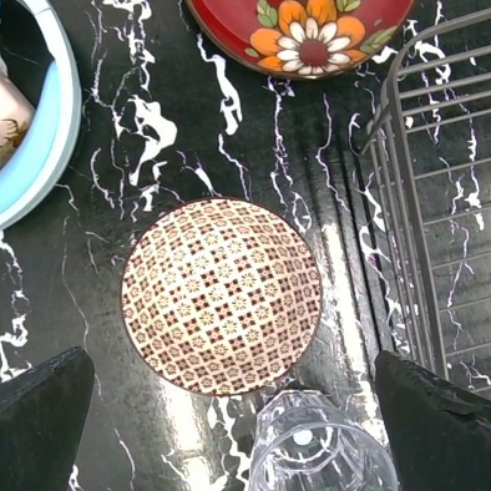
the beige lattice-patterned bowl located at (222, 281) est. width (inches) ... 4
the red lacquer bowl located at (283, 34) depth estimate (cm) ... 31
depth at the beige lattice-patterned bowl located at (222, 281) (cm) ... 26
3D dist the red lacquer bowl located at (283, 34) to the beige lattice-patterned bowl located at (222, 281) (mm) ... 176
